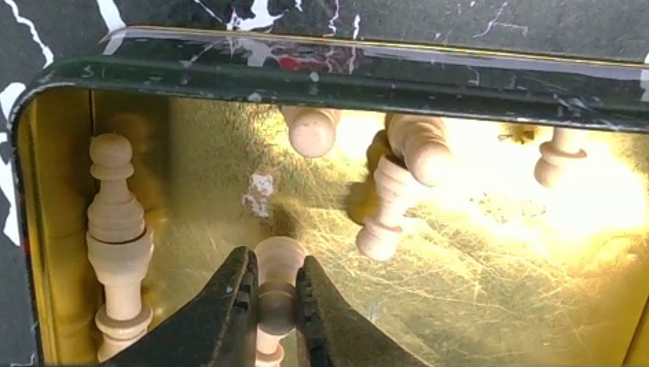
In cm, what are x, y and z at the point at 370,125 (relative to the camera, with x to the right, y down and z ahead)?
(1.2, -1.6, 16.3)

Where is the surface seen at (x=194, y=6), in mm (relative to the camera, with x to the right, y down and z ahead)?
(-34, -46, 153)

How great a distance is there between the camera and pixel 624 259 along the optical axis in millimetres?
182

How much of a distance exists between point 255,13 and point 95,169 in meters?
0.058

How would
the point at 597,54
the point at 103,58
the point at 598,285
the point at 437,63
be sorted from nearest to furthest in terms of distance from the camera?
the point at 103,58 < the point at 437,63 < the point at 597,54 < the point at 598,285

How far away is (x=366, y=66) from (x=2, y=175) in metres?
0.113

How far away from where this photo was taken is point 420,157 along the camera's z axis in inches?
5.52

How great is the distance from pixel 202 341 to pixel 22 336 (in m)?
0.138

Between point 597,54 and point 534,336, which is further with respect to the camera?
point 534,336

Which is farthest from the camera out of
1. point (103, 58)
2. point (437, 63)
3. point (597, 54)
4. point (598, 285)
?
point (598, 285)

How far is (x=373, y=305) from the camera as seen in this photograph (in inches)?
7.33

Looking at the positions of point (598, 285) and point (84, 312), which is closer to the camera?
point (84, 312)

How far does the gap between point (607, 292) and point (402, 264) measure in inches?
2.52

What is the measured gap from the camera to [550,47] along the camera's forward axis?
161 mm

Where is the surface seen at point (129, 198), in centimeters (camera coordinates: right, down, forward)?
(-5.3, 0.4, 15.8)

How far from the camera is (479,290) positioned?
185 millimetres

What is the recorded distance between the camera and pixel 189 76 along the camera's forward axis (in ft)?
0.363

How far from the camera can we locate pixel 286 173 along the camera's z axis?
0.168 metres

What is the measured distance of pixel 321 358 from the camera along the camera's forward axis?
0.082m

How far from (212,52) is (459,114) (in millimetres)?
54

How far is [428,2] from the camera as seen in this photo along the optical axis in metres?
0.155

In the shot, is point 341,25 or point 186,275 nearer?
point 341,25
